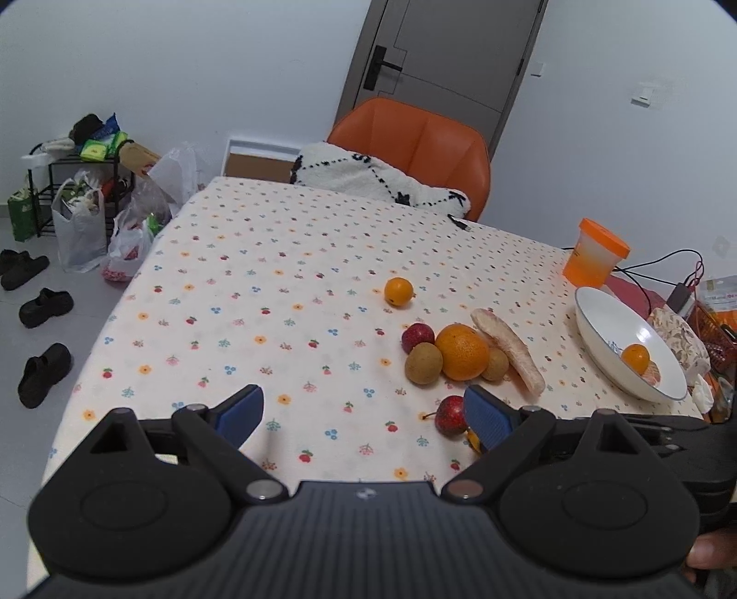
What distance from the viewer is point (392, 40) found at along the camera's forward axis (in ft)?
4.151

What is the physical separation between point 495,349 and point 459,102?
1720 millimetres

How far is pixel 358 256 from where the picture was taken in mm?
361

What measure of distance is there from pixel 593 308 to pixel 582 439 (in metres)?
0.418

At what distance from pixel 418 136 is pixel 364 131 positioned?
0.165m

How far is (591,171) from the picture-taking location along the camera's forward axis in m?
1.076

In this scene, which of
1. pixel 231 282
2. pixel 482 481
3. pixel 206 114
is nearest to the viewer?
pixel 482 481

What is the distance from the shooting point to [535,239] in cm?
140.0

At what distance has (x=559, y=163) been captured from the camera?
4.080 ft

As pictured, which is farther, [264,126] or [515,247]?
[264,126]

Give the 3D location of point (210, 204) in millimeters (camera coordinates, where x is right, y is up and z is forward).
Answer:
(-186, 124, 369)

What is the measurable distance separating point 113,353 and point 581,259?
0.622 m

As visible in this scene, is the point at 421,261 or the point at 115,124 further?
the point at 115,124

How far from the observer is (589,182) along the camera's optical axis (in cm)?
108.7

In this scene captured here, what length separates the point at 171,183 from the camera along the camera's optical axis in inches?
50.02

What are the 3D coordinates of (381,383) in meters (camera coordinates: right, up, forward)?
(0.010, -0.051, 0.229)

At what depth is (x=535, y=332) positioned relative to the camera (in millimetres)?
340
